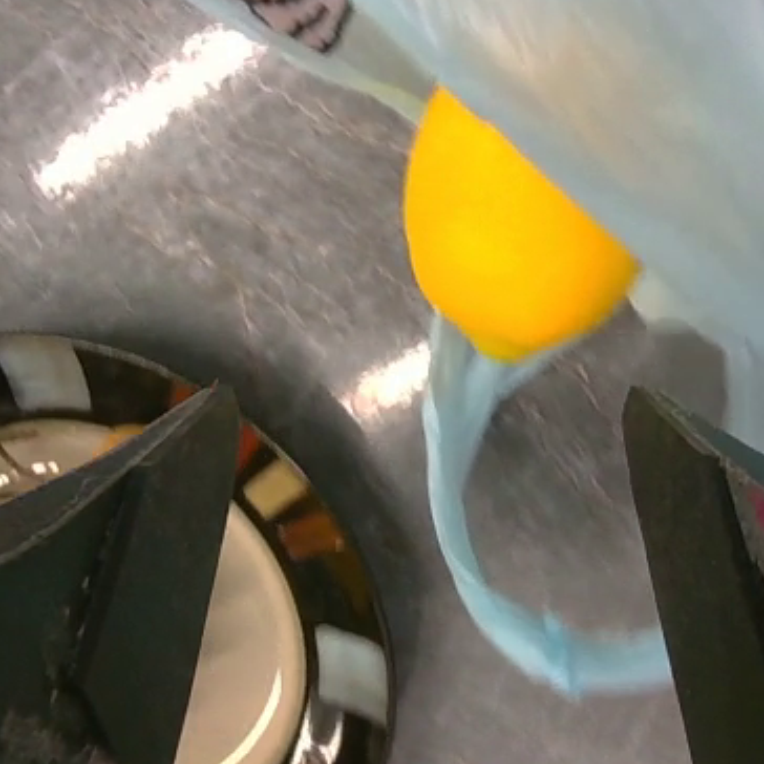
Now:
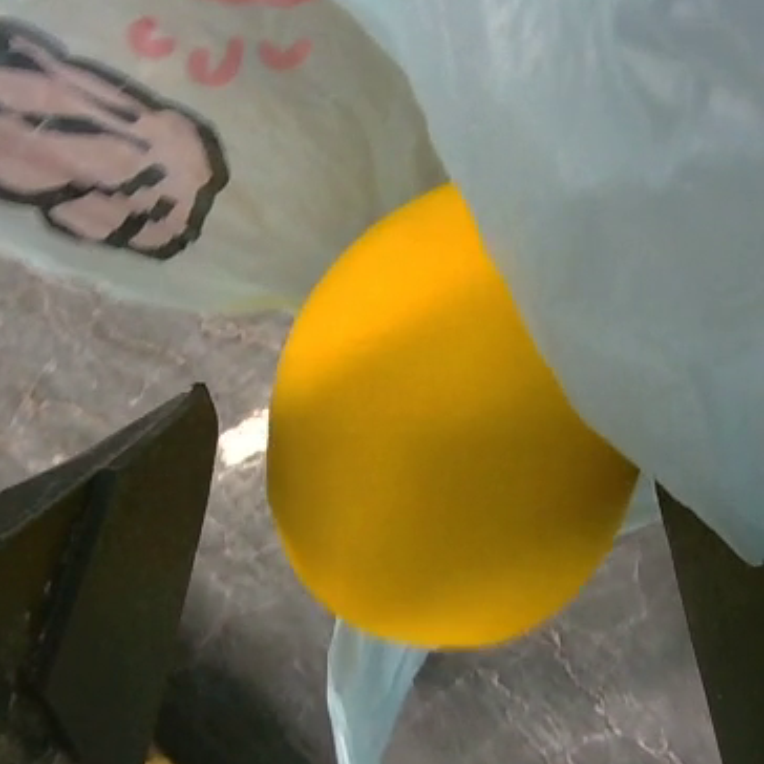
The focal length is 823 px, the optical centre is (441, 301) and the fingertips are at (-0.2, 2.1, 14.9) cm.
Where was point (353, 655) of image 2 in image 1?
[444, 385]
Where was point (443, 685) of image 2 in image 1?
[494, 421]
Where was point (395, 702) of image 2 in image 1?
[476, 425]
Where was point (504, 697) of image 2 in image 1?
[542, 426]
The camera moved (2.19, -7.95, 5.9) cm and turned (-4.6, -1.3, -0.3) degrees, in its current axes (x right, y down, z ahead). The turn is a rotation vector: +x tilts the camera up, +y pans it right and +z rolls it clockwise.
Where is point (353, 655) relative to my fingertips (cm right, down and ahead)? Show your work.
Match in image 1: (444, 385)
Lens distortion: small
Without the rotation = (444, 385) rotated by (4.6, 1.3, 0.3) degrees = (462, 319)
Disparity in y = 319 − 655 = -336 px
Pixels from centre = 319 − 301 = 18 px
Depth = (focal length × move down − pixels from centre × move ahead) / disparity = (823 × (-7.95) − 18 × 5.9) / (-336) = (-6542.85 − 106.2) / (-336) = -6649.05 / (-336) = 19.8 cm
Right of the camera = (x − centre x) × depth / focal length = (353 − 441) × 19.8 / 823 = -2.1 cm
Down from the camera = (y − centre y) × depth / focal length = (655 − 301) × 19.8 / 823 = 8.5 cm
From the fingertips = (right, down, depth) − fingertips = (-2.1, 8.5, 19.8) − (-0.2, 2.1, 14.9) = (-1.9, 6.4, 4.9) cm
Between the fingers? no
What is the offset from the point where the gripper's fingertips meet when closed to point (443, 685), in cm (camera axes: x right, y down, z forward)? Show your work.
Match in image 1: (494, 421)
Lens distortion: small
Without the rotation = (494, 421) rotated by (4.6, 1.3, 0.3) degrees = (512, 355)
Disparity in y = 355 − 685 = -330 px
Pixels from centre = 355 − 301 = 54 px
Depth = (focal length × move down − pixels from centre × move ahead) / disparity = (823 × (-7.95) − 54 × 5.9) / (-330) = (-6542.85 − 318.6) / (-330) = -6861.45 / (-330) = 20.8 cm
Right of the camera = (x − centre x) × depth / focal length = (443 − 441) × 20.8 / 823 = 0.1 cm
Down from the camera = (y − centre y) × depth / focal length = (685 − 301) × 20.8 / 823 = 9.7 cm
From the fingertips = (right, down, depth) − fingertips = (0.1, 9.7, 20.8) − (-0.2, 2.1, 14.9) = (0.3, 7.6, 5.9) cm
Between the fingers? no
